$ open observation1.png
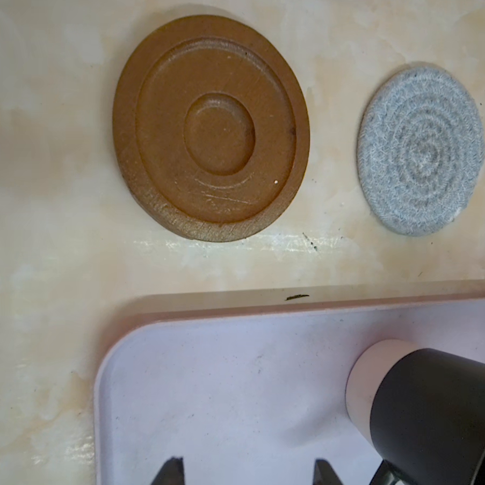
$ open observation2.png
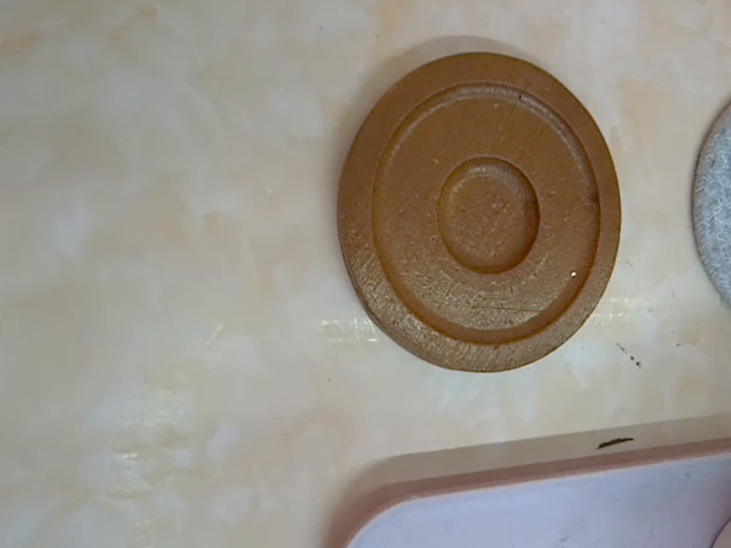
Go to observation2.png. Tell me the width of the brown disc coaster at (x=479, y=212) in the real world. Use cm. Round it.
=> Around 11 cm, I'd say.
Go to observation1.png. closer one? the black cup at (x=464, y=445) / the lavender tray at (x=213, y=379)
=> The black cup, by the look of it.
